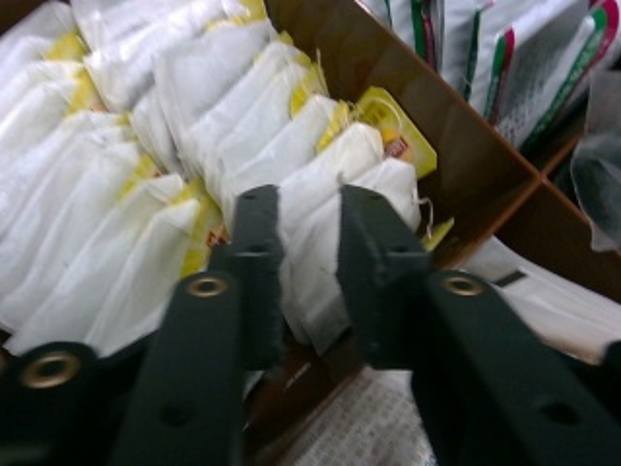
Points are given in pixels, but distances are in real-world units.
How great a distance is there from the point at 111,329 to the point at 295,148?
0.067 m

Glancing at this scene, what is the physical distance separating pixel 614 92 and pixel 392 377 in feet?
0.299

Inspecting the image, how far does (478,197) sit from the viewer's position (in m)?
0.128

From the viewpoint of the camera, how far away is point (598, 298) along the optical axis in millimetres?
104

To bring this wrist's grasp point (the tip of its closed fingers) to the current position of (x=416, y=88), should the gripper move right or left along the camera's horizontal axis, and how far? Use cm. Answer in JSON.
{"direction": "right", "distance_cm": 2.9}

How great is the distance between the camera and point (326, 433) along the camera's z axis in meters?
0.096

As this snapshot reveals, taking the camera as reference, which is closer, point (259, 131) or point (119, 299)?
point (119, 299)

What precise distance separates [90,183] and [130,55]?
0.040m

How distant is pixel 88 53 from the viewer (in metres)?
0.117

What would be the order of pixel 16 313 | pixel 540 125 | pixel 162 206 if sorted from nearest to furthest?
pixel 16 313, pixel 162 206, pixel 540 125

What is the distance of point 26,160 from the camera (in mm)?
98

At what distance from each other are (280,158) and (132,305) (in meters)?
0.055

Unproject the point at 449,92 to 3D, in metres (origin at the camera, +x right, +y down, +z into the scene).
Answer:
(0.037, -0.038, 0.117)

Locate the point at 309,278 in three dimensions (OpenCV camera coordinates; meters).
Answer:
(-0.001, 0.012, 0.110)

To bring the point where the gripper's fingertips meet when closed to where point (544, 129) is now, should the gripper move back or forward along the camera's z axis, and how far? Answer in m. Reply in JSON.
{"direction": "forward", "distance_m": 0.021}

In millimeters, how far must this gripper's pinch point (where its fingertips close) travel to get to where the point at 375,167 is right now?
31

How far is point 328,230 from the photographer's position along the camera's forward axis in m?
0.115

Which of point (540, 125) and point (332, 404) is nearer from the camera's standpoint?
point (332, 404)

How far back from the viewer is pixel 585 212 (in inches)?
4.38

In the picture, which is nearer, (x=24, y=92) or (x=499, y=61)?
(x=24, y=92)

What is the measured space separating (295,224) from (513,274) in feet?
0.177

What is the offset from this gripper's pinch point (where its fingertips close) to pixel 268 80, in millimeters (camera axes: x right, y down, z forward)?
(-14, -48, 14)

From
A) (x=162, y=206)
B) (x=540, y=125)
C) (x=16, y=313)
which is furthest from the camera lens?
(x=540, y=125)

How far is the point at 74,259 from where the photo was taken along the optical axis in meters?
0.096

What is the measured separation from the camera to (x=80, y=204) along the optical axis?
0.100m

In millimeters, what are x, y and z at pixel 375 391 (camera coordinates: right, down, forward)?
(15, 38, 101)
